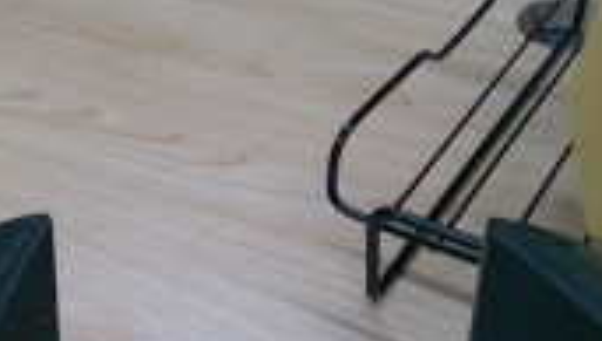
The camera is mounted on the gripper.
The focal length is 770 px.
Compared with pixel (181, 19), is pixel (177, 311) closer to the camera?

yes

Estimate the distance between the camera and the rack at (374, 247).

Estimated at 0.238 m.

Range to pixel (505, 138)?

I'd say 0.323 m.

